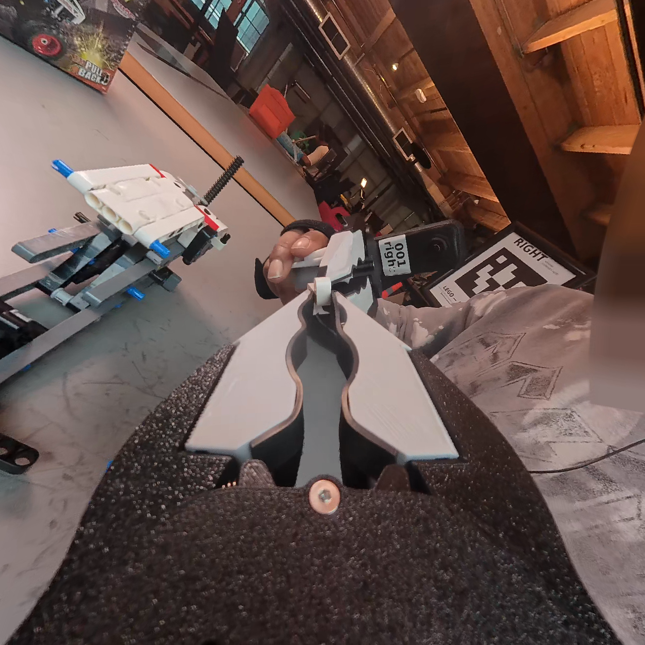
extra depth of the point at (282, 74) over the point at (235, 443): 467.6 cm
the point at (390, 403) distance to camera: 7.5 cm
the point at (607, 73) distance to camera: 267.5 cm
